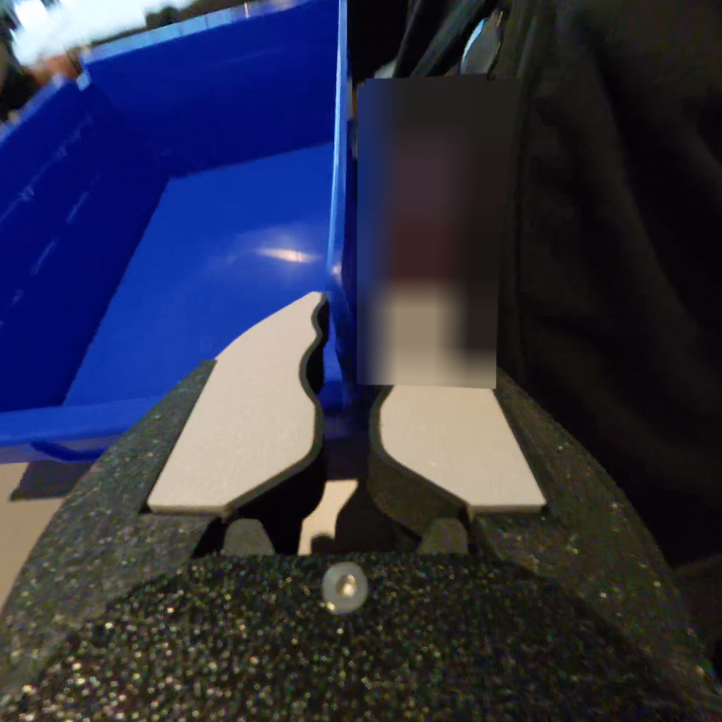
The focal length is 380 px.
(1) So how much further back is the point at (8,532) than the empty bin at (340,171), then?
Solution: Approx. 5.7 cm.
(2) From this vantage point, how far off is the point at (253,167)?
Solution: Approx. 33.2 cm.
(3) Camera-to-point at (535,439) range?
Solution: Approx. 7.9 cm.
